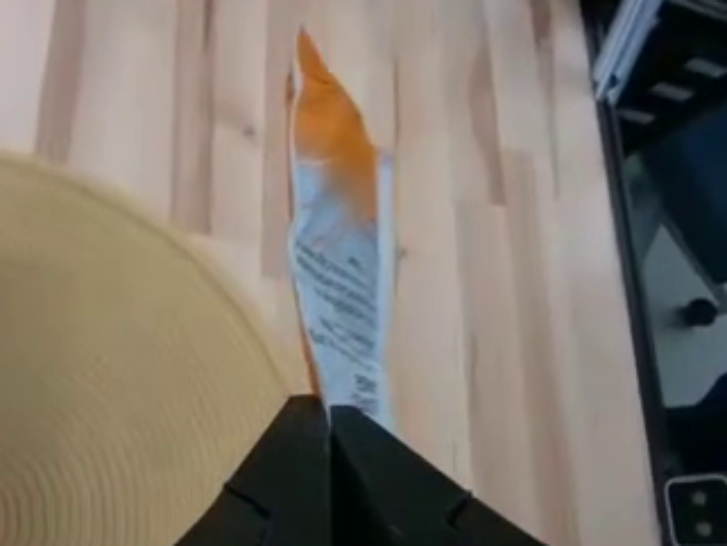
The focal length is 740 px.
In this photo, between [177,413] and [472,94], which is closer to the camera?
[177,413]

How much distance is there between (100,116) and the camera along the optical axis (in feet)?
1.311

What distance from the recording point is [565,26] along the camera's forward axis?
0.622 meters

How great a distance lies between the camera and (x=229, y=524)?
0.219 feet

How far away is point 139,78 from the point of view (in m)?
0.420

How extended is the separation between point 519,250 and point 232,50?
0.231m

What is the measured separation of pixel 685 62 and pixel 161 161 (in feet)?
1.748

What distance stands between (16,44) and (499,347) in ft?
1.110

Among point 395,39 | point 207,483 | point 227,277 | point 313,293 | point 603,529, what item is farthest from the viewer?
point 395,39

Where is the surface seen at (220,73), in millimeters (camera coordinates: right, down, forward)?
(-88, -122, 448)

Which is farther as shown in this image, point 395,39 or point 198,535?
point 395,39

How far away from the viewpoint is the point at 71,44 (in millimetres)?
406

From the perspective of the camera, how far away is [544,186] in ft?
1.794

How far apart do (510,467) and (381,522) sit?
0.398 metres

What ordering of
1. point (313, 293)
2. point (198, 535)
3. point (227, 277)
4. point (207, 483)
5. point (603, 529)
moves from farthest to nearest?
point (603, 529) > point (227, 277) > point (207, 483) > point (313, 293) > point (198, 535)

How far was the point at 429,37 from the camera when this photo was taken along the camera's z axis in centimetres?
54.5

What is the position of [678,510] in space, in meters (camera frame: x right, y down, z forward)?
(0.194, 0.149, 0.477)

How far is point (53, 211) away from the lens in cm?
36.6

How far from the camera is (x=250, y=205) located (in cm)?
42.6

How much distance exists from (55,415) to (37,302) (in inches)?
2.26

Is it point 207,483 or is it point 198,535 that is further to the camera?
point 207,483

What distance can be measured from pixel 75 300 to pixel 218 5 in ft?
0.720

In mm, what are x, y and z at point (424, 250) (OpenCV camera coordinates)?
(37, -14, 475)
